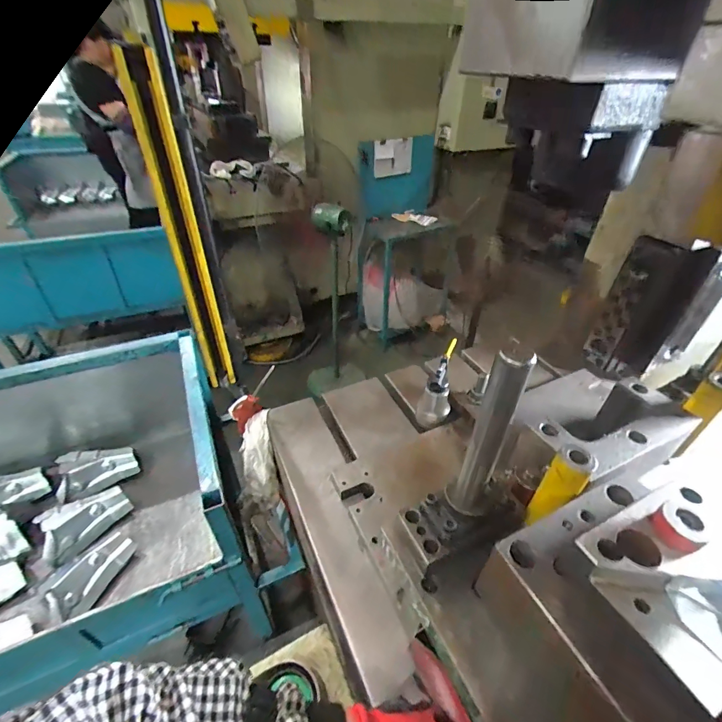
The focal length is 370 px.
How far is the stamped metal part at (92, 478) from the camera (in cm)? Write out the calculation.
Opposite edges: (55, 492), (141, 467)
Physical size ≈ 27.4 cm
Apparent size = √((141 − 55)² + (492 − 467)²) = 90 px
Depth = focal length × physical size / apparent size = 370 × 27.4 / 90 = 112.6 cm
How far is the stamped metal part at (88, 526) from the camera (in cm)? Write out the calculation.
Opposite edges: (41, 557), (132, 503)
Physical size ≈ 29.6 cm
Apparent size = √((132 − 41)² + (557 − 503)²) = 106 px
Depth = focal length × physical size / apparent size = 370 × 29.6 / 106 = 103.3 cm
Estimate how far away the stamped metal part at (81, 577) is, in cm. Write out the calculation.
Opposite edges: (47, 608), (137, 546)
Physical size ≈ 27.5 cm
Apparent size = √((137 − 47)² + (608 − 546)²) = 109 px
Depth = focal length × physical size / apparent size = 370 × 27.5 / 109 = 93.3 cm
